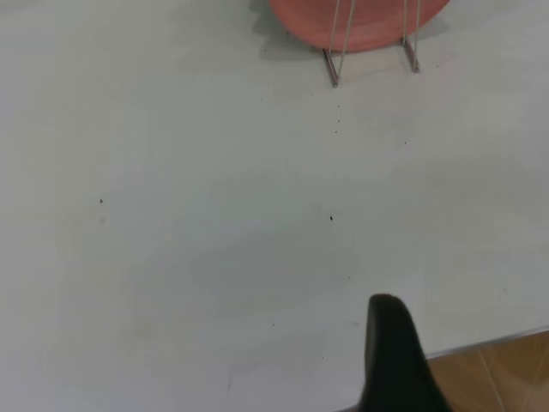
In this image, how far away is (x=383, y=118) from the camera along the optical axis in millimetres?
520

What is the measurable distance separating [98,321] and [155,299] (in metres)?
0.051

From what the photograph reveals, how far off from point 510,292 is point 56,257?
39.6 cm

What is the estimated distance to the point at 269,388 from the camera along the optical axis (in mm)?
418

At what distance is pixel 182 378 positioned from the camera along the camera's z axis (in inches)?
16.78

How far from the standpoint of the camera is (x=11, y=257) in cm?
48.1

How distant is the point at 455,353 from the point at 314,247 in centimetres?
14.3

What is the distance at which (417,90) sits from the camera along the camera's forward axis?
531 mm

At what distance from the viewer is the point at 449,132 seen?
50.8cm

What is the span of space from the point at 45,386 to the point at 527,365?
384mm

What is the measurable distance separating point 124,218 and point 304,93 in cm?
21.8

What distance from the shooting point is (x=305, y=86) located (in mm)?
543

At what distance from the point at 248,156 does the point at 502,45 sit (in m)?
0.287

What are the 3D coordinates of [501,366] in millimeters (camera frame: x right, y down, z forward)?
(174, 121, 417)

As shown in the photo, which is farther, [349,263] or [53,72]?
[53,72]

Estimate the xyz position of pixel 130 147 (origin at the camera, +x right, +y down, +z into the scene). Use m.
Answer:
(-0.149, -0.065, 0.524)

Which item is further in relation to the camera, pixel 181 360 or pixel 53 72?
pixel 53 72

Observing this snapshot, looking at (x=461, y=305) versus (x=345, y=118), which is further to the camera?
(x=345, y=118)

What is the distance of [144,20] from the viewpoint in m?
0.595

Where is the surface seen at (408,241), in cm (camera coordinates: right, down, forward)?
(11.3, 2.6, 46.4)

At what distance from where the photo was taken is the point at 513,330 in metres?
0.426
